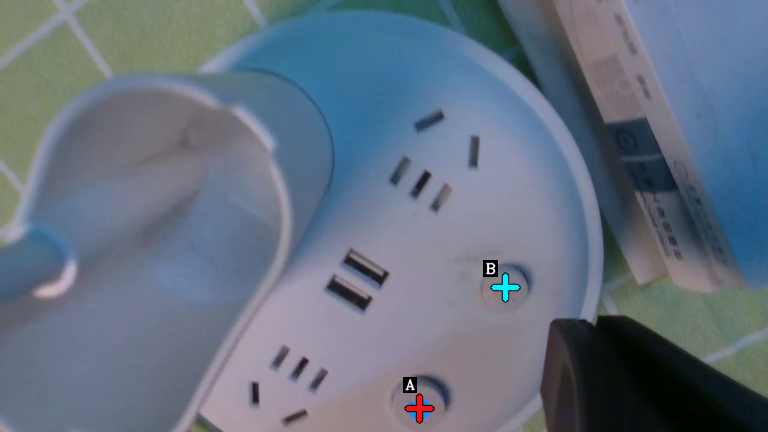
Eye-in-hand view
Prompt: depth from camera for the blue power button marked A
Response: 15.5cm.

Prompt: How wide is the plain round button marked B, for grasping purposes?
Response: 1.2cm.

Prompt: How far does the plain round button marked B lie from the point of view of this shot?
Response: 14.3cm.

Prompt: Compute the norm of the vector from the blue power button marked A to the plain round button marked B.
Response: 4.4cm.

